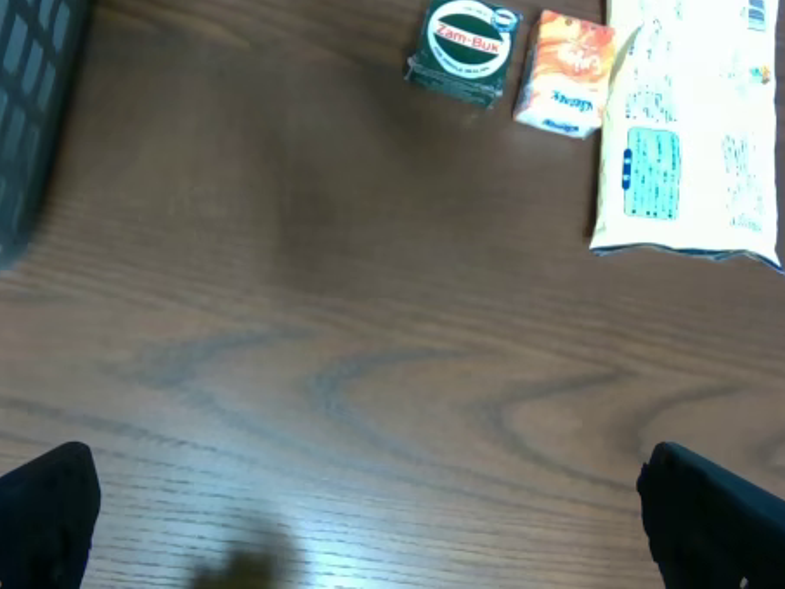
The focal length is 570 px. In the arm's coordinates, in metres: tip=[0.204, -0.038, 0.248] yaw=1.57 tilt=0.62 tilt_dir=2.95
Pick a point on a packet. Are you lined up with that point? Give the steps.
Packet: pixel (690, 118)
Where the gripper would land if lowered vertically: (306, 396)
Offset right in the image ≈ 0.242 m
Offset up in the image ≈ 0.180 m
Image right, in the arm's axes = (cos(yaw), sin(yaw)) = (cos(1.57), sin(1.57)) = (0.001, 1.000)
Image up, in the arm's axes = (-sin(yaw), cos(yaw)) = (-1.000, 0.001)
Move = offset right × image right + offset up × image up = 0.242 × (0.001, 1.000) + 0.180 × (-1.000, 0.001) = (-0.180, 0.242) m
Goal = tip + move = (0.204, -0.038) + (-0.180, 0.242) = (0.024, 0.204) m
Length of the move = √((-0.180)² + 0.242²) = 0.302 m
Lined up (within 0.02 m)? 0.302 ≥ 0.02, so no
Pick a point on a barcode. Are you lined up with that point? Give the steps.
Barcode: pixel (754, 11)
Where the gripper would land if lowered vertically: (306, 396)
Offset right in the image ≈ 0.293 m
Offset up in the image ≈ 0.259 m
Image right, in the arm's axes = (cos(yaw), sin(yaw)) = (cos(1.57), sin(1.57)) = (0.001, 1.000)
Image up, in the arm's axes = (-sin(yaw), cos(yaw)) = (-1.000, 0.001)
Move = offset right × image right + offset up × image up = 0.293 × (0.001, 1.000) + 0.259 × (-1.000, 0.001) = (-0.259, 0.293) m
Goal = tip + move = (0.204, -0.038) + (-0.259, 0.293) = (-0.055, 0.255) m
Length of the move = √((-0.259)² + 0.293²) = 0.391 m
Lined up (within 0.02 m)? 0.391 ≥ 0.02, so no
